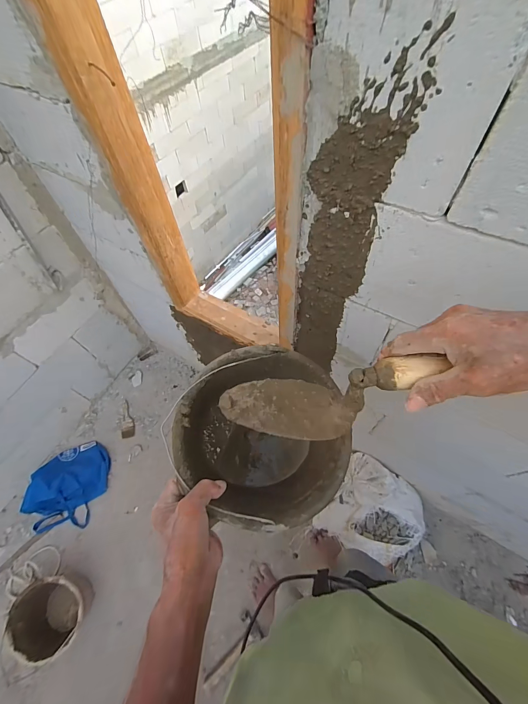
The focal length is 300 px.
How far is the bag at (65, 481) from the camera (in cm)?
133.1
